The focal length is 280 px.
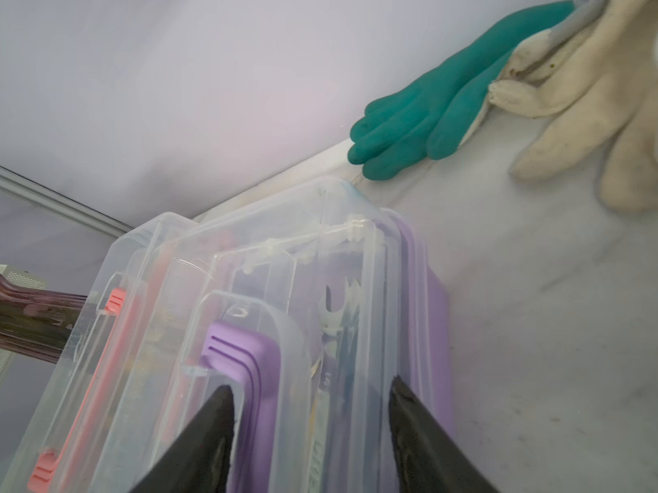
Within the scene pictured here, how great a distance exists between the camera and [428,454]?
68mm

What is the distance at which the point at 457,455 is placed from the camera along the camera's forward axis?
67mm

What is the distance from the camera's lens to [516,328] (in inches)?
6.60

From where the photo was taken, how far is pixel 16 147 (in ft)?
1.41

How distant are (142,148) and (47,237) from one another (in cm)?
35.6

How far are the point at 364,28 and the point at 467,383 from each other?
282 mm

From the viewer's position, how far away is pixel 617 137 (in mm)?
173

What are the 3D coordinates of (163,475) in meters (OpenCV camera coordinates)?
(-0.036, 0.047, 0.058)

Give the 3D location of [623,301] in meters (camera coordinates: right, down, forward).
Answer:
(0.144, 0.025, 0.148)

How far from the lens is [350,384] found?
3.88 inches

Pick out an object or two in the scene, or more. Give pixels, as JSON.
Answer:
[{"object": "purple handle", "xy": [243, 362]}]

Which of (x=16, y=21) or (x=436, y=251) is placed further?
(x=16, y=21)

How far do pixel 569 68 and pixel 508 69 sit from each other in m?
0.04

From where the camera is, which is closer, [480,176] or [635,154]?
[635,154]

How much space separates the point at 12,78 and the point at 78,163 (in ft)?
0.49

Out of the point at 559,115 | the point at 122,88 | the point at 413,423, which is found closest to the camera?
the point at 413,423

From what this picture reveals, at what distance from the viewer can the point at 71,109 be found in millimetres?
355

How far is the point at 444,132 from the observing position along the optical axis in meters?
0.23
